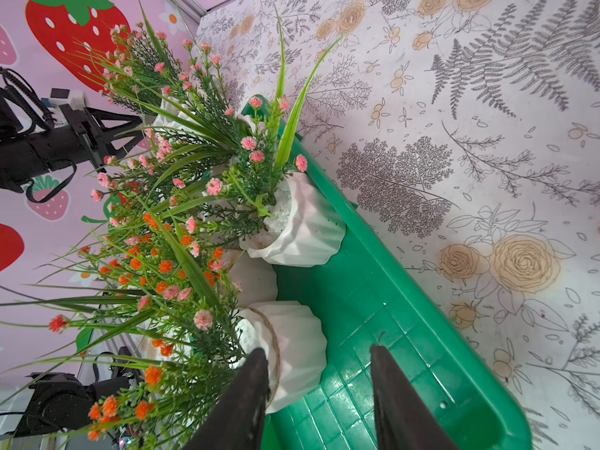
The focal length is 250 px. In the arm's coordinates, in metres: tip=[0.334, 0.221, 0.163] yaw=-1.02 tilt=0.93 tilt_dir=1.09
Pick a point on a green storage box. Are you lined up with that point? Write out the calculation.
Green storage box: at (360, 293)
Where the gripper would land, going straight down: (419, 332)
Offset right in the image ≈ -0.053 m
Offset up in the image ≈ 0.030 m
Image right, in the arm's axes = (cos(yaw), sin(yaw)) = (cos(-1.02), sin(-1.02)) = (0.523, -0.852)
Image up, in the arm's axes = (-sin(yaw), cos(yaw)) = (0.852, 0.523)
Move = offset right × image right + offset up × image up = -0.053 × (0.523, -0.852) + 0.030 × (0.852, 0.523) = (-0.002, 0.061) m
Goal = tip + move = (0.334, 0.221) + (-0.002, 0.061) = (0.332, 0.282) m
Distance to move = √((-0.002)² + 0.061²) = 0.061 m
Lined up (within 0.02 m)? 0.061 ≥ 0.02, so no
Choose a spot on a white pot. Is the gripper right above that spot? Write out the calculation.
White pot: at (287, 321)
Where the gripper would land, going straight down: (419, 332)
Offset right in the image ≈ -0.105 m
Offset up in the image ≈ 0.006 m
Image right, in the arm's axes = (cos(yaw), sin(yaw)) = (cos(-1.02), sin(-1.02)) = (0.523, -0.852)
Image up, in the arm's axes = (-sin(yaw), cos(yaw)) = (0.852, 0.523)
Move = offset right × image right + offset up × image up = -0.105 × (0.523, -0.852) + 0.006 × (0.852, 0.523) = (-0.050, 0.093) m
Goal = tip + move = (0.334, 0.221) + (-0.050, 0.093) = (0.284, 0.314) m
Distance to move = √((-0.050)² + 0.093²) = 0.106 m
Lined up (within 0.02 m)? 0.106 ≥ 0.02, so no
